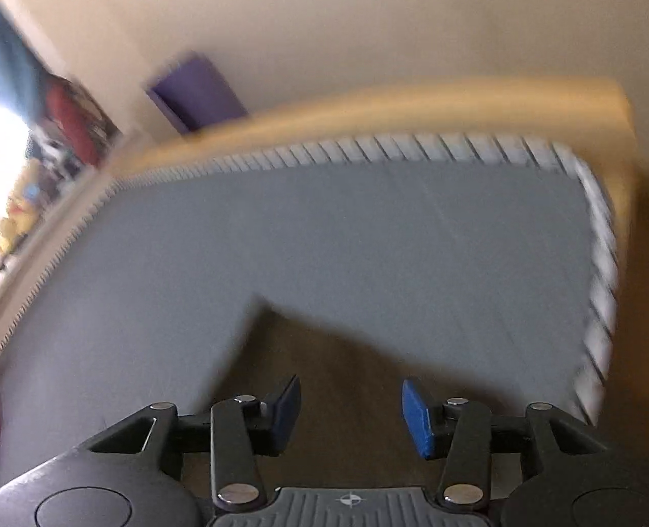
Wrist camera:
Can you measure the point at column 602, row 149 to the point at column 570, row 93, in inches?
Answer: 3.2 in
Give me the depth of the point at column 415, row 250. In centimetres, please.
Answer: 35.4 cm
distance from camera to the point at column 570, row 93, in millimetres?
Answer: 325 mm
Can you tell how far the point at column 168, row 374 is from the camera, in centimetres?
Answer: 41.9 cm
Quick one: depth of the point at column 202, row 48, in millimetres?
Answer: 1174 mm
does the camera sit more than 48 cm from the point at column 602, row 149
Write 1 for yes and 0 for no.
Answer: 0
